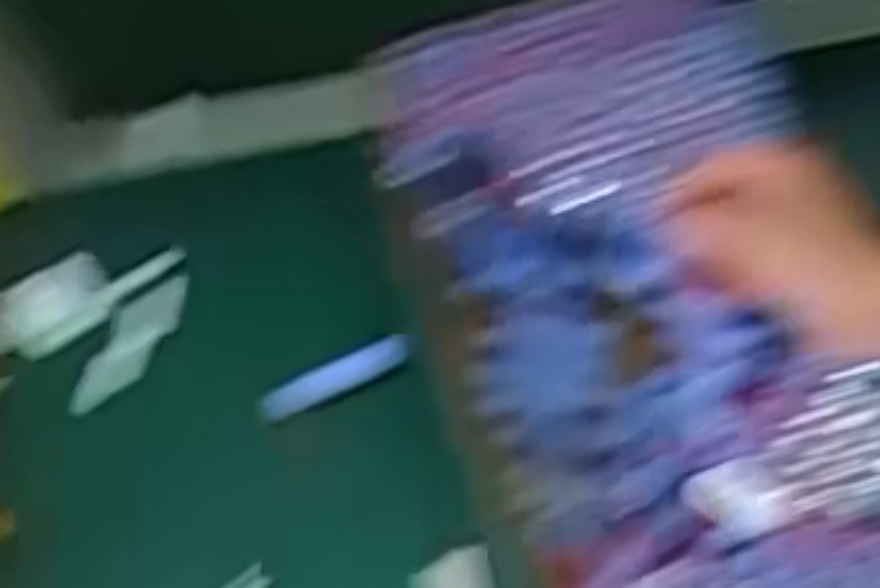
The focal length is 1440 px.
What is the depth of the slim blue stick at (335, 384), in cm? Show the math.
Opposite edges: (259, 412), (411, 347)
Physical span: about 9.9 cm
Span in pixels = sqrt((411 - 259)^2 + (412 - 347)^2) = 165 px
Depth = focal length * physical span / span in pixels = 1440 * 9.9 / 165 = 86.4 cm
